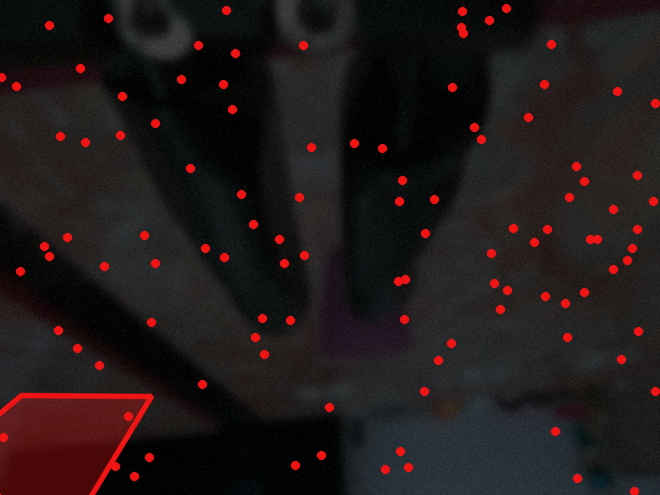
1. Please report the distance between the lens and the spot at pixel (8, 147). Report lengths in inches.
In this image, the depth of the spot at pixel (8, 147) is roughly 10.3 inches.
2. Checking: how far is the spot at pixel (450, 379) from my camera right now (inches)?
The distance from the camera to the spot at pixel (450, 379) is 31.8 inches.
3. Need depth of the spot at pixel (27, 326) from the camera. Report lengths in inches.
Looking through the camera, the spot at pixel (27, 326) is about 17.4 inches away.
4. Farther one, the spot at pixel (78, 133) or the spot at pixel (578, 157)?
Of the spot at pixel (78, 133) and the spot at pixel (578, 157), the one farther from the camera is the spot at pixel (578, 157).
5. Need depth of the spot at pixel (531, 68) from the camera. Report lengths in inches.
The spot at pixel (531, 68) lies at roughly 9.4 inches from the camera.
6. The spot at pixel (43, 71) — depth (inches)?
From the lens, the spot at pixel (43, 71) is about 9.0 inches away.
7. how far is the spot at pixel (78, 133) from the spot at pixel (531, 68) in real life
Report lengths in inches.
The Euclidean distance from the spot at pixel (531, 68) to the spot at pixel (78, 133) measures 10.3 inches.
